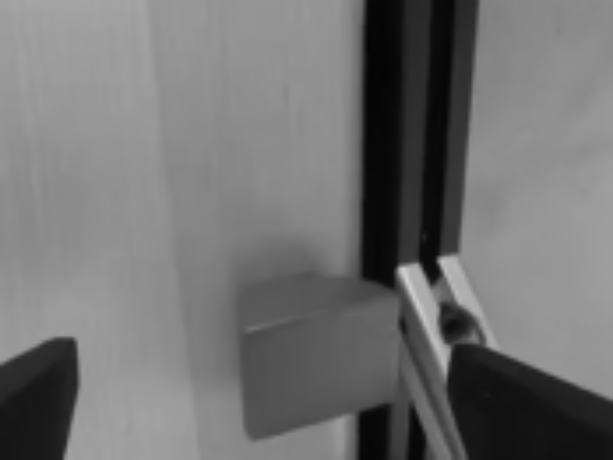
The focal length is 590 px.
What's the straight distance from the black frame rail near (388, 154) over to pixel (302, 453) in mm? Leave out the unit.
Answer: 87
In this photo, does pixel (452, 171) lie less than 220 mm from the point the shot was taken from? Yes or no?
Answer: Yes.
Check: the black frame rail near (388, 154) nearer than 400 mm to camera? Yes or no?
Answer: Yes.
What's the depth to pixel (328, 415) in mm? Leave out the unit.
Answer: 139
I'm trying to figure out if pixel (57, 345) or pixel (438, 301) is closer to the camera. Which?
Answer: pixel (57, 345)
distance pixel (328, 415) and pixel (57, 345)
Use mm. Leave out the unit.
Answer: 68
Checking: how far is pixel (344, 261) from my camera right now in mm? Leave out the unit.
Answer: 158
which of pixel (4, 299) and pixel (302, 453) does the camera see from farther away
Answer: pixel (302, 453)
